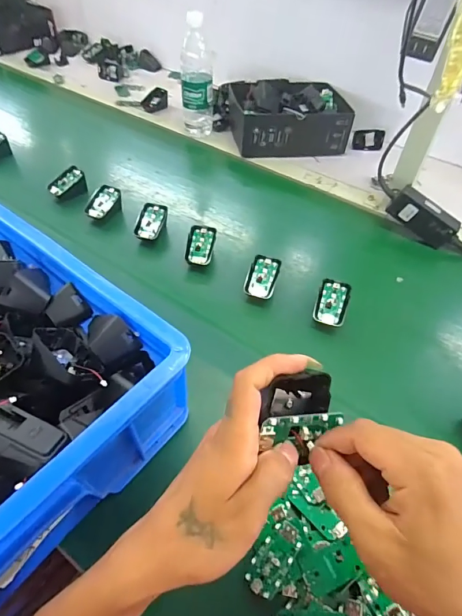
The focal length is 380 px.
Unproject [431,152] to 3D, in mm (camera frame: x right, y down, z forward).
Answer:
(462, -357, 879)

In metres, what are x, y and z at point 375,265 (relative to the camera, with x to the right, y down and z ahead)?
(0.302, -0.089, 0.797)

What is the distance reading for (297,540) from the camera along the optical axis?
36.8cm

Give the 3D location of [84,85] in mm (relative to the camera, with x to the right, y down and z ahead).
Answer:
(-405, -613, 1051)

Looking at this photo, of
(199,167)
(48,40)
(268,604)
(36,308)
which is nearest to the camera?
(268,604)

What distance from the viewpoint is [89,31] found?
4.253 ft

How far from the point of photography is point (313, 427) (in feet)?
0.814

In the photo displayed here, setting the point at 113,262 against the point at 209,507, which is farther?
the point at 113,262

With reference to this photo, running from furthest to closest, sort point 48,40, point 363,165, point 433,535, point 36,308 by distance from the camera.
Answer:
point 48,40, point 363,165, point 36,308, point 433,535

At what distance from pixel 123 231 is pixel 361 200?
454 millimetres

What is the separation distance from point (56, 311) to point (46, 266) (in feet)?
0.208

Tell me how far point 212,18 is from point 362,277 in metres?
0.805

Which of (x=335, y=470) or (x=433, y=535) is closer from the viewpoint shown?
(x=433, y=535)

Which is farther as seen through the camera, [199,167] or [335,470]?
[199,167]

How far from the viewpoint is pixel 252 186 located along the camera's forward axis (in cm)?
94.1

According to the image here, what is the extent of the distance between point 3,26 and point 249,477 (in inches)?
62.44

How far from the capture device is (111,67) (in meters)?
1.095

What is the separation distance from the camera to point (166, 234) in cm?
68.3

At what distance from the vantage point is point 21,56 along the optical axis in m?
1.139

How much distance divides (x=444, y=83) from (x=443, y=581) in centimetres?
28.8

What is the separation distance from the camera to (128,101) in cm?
100.1

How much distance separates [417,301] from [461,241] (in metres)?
0.174

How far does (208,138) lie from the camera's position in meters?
0.905
